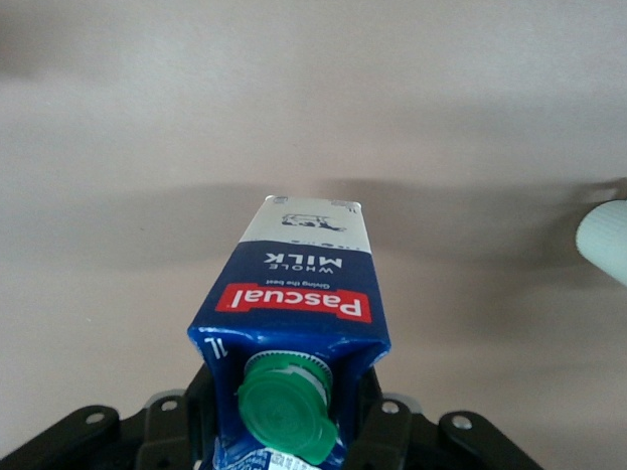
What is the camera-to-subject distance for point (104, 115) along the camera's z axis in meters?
0.416

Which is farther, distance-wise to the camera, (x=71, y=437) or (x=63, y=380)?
(x=63, y=380)

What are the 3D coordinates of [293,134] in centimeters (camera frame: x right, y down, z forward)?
(-2.1, -10.7, 41.7)

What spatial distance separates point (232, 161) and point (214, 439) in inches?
13.15

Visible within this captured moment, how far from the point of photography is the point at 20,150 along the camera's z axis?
43.2 centimetres

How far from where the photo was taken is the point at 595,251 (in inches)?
16.90

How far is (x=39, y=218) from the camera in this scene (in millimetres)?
459

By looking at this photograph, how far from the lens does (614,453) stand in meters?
0.556

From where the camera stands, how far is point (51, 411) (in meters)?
0.561

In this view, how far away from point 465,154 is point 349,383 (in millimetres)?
353

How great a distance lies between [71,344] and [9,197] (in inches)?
8.08

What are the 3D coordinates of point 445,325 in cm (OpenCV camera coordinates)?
(16.7, 11.5, 49.2)

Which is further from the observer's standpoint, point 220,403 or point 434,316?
point 434,316

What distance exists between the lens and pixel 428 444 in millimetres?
105

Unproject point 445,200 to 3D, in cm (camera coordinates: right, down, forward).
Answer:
(14.8, -3.8, 43.7)

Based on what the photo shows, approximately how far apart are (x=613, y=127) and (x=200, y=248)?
470mm

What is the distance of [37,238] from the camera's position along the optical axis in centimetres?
46.8

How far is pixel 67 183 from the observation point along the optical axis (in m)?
0.443

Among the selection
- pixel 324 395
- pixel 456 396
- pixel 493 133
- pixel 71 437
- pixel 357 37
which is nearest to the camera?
pixel 71 437

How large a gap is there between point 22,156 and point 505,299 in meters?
0.588

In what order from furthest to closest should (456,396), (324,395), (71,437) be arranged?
(456,396)
(324,395)
(71,437)

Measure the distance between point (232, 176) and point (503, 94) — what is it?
0.298m

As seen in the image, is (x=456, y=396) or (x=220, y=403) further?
(x=456, y=396)
